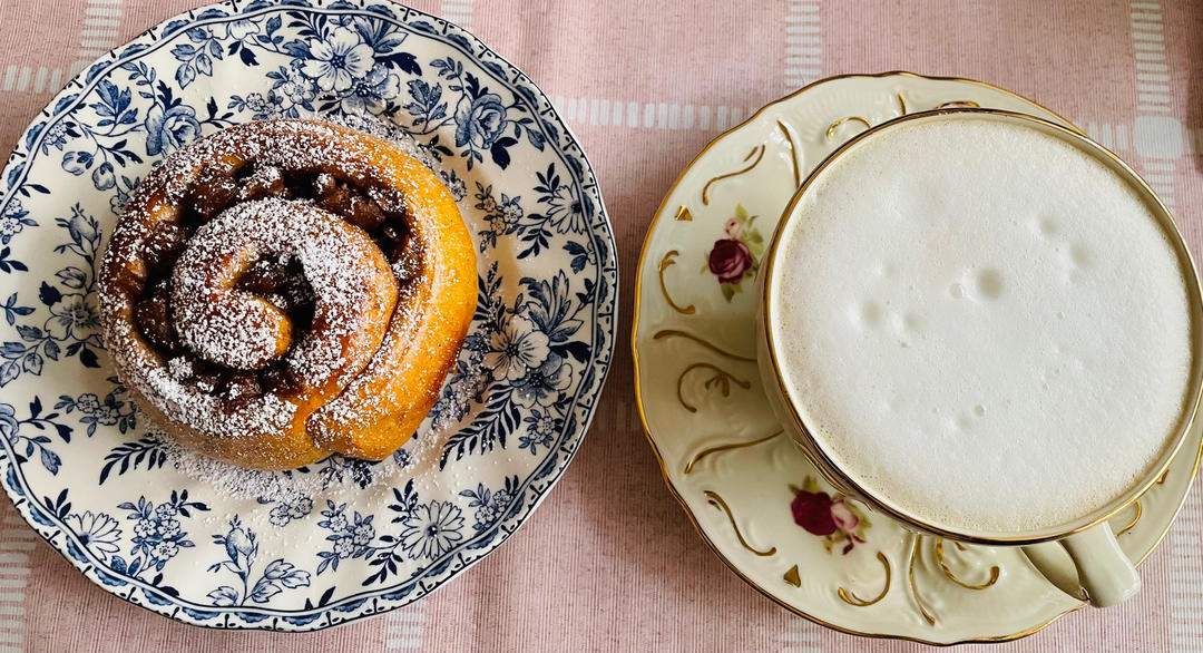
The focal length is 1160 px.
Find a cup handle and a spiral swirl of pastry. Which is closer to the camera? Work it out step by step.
Cup handle: at (1087, 566), depth ≈ 26.6 cm
Spiral swirl of pastry: at (289, 293), depth ≈ 30.7 cm
Comparison: 26.6 < 30.7
Closer: cup handle
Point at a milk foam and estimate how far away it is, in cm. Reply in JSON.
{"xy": [983, 325], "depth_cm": 26.7}
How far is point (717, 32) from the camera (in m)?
0.367
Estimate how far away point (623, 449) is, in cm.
34.7
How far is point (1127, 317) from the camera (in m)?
0.269
